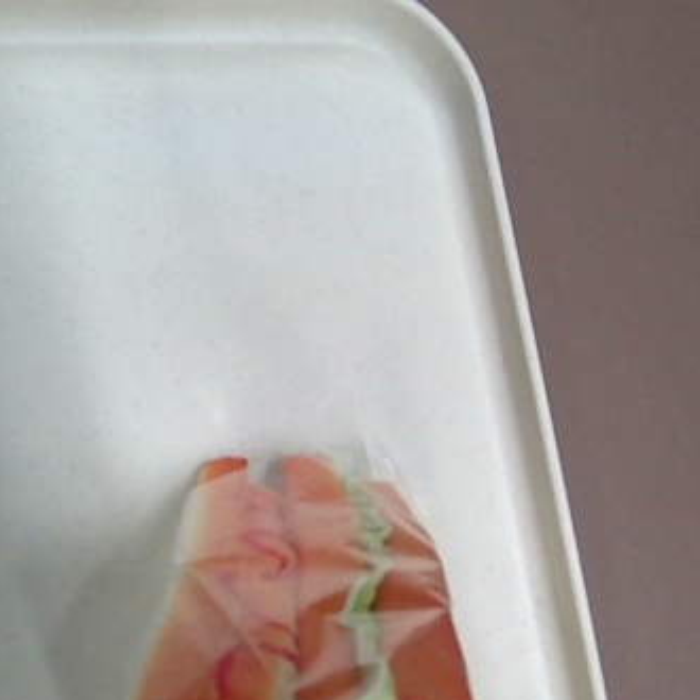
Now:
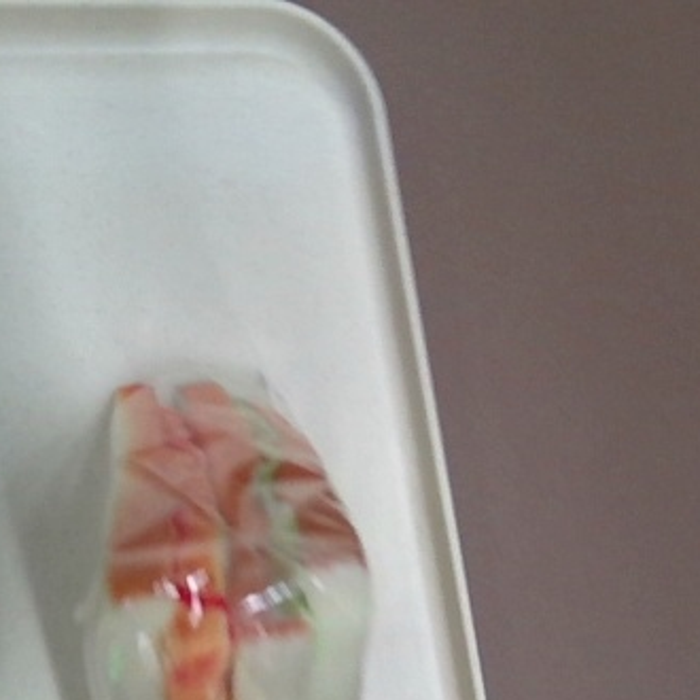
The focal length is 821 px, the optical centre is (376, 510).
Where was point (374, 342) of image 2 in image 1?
[480, 378]
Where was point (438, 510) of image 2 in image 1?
[560, 577]
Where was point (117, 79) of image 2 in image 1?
[177, 72]
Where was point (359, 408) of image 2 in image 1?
[465, 456]
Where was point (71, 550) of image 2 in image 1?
[124, 639]
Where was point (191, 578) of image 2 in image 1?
moved
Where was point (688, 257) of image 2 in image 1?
out of view
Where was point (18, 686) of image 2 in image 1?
out of view
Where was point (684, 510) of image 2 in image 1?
out of view
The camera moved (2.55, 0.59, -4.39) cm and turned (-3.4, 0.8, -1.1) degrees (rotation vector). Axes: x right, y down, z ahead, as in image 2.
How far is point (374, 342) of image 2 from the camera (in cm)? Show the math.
In image 1: (480, 378)
Lens distortion: small
With the camera's turn undone = (480, 378) rotated by (3.4, -0.8, 1.1) degrees = (472, 330)
Disparity in x = 472 − 374 = 98 px
Pixels from centre = 472 − 376 = 96 px
Depth = (focal length × move right − pixels from centre × move ahead) / disparity = (821 × 2.55 − 96 × (-4.39)) / 98 = (2093.55 − (-421.44)) / 98 = 2514.99 / 98 = 25.7 cm
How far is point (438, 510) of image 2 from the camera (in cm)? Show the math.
In image 1: (560, 577)
Lens distortion: small
With the camera's turn undone = (560, 577) rotated by (3.4, -0.8, 1.1) degrees = (547, 531)
Disparity in x = 547 − 438 = 109 px
Pixels from centre = 547 − 376 = 171 px
Depth = (focal length × move right − pixels from centre × move ahead) / disparity = (821 × 2.55 − 171 × (-4.39)) / 109 = (2093.55 − (-750.69)) / 109 = 2844.24 / 109 = 26.1 cm
